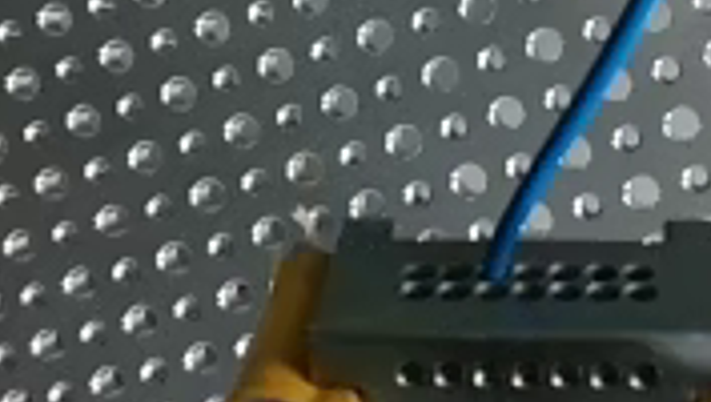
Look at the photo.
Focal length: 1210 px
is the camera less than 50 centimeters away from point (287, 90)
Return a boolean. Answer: True
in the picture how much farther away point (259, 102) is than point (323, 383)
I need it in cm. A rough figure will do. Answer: Around 20 centimeters.
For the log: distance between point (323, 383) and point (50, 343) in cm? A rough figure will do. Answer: Around 25 centimeters.
